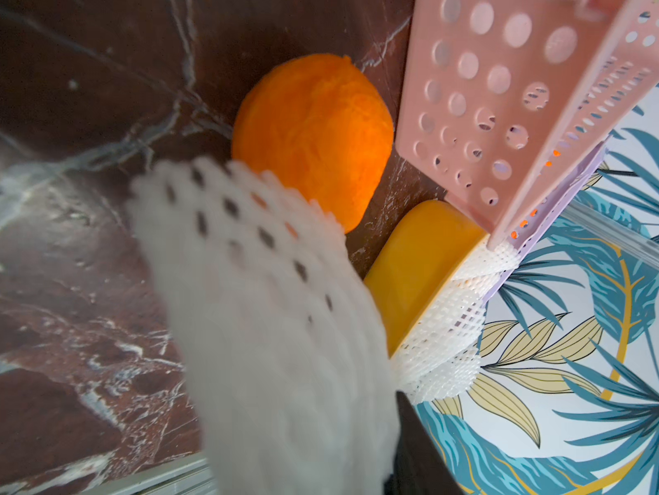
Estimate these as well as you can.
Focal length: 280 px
Along the gripper frame's vertical axis, how far is the orange from where the gripper points, in cm? Positive means up.
Answer:
+8.0
Along the approach vector, what's the offset from the TCP to the yellow bowl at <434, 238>, in cm?
Answer:
13.7
Straight-line distance, gripper fingertips to the pink basket at <511, 105>, in cm?
Answer:
11.9
